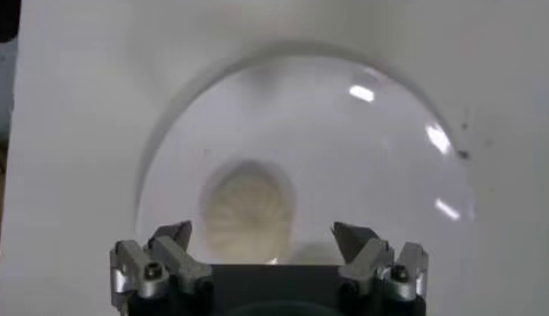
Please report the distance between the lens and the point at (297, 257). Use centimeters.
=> Close to 34.5 cm.
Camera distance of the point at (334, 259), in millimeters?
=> Somewhere near 351 mm.
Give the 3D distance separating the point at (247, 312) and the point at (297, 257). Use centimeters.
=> Roughly 21.7 cm.
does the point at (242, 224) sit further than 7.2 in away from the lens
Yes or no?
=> yes
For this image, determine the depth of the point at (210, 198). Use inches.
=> The camera is 12.9 in from the point at (210, 198).
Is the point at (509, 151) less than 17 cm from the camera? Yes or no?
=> no
